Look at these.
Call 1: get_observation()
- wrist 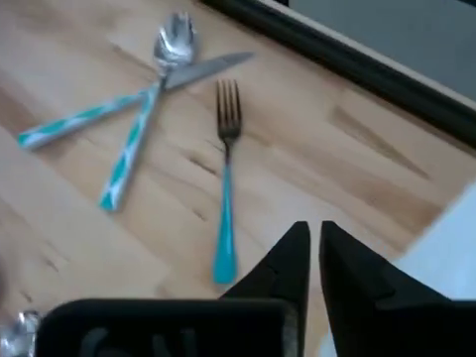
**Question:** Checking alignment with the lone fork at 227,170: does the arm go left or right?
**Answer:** left

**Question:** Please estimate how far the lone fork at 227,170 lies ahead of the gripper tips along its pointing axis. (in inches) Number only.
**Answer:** 6.4

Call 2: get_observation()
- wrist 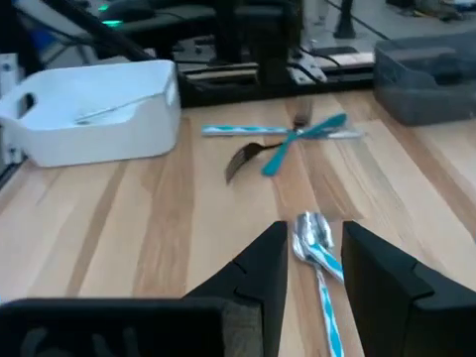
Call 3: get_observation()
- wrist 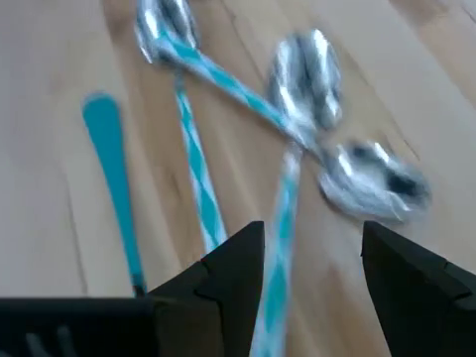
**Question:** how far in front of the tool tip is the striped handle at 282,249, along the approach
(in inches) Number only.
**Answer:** 1.3

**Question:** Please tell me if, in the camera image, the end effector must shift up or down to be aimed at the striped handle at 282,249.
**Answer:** down

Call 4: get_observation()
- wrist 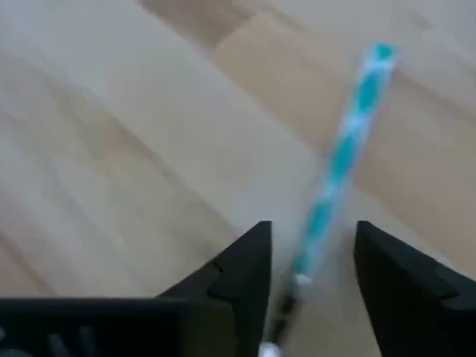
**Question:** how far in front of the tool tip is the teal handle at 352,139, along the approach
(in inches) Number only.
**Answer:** 1.2

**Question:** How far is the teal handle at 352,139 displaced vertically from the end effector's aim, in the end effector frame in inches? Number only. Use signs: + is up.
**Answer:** 1.0

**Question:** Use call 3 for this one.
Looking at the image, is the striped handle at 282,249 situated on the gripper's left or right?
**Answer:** left

